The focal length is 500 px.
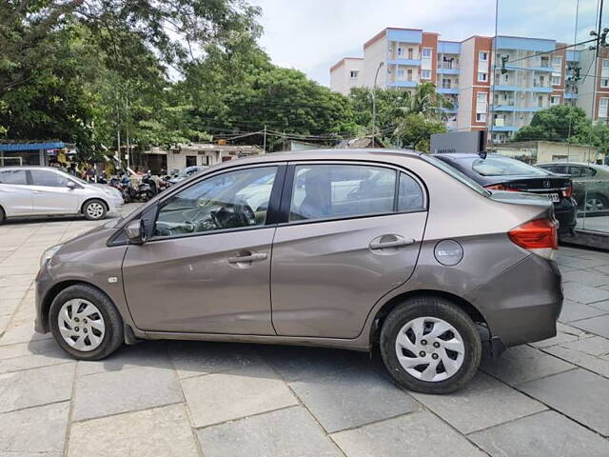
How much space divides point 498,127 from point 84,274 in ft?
102

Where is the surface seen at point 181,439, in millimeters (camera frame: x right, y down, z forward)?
(-680, 1163, 2746)

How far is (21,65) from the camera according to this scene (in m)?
13.2

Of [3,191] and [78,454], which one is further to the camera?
[3,191]

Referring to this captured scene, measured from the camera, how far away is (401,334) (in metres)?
3.14

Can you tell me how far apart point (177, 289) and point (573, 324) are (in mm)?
3495

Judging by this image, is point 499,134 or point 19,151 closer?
point 19,151

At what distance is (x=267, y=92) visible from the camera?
4491cm

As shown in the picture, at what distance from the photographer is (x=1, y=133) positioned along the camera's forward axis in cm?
1797

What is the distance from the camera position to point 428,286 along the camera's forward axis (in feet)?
9.97

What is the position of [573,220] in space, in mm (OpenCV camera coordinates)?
(3812, -115, 7059)

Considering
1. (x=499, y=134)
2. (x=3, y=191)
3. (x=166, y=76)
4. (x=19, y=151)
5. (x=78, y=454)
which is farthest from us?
(x=499, y=134)

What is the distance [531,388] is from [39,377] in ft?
11.1

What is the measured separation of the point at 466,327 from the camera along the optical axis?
3.04m

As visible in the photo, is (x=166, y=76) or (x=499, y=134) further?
(x=499, y=134)

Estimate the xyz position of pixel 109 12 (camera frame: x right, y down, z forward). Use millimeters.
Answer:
(-5188, -5747, 13273)

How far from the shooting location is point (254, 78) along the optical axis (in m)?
44.0

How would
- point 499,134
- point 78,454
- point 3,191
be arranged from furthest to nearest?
point 499,134
point 3,191
point 78,454

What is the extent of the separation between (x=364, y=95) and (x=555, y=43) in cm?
4663

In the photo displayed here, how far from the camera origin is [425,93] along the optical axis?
140 ft

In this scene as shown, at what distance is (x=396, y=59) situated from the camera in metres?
60.5

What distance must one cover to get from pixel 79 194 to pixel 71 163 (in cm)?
1083

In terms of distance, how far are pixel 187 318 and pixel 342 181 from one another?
1.44 m
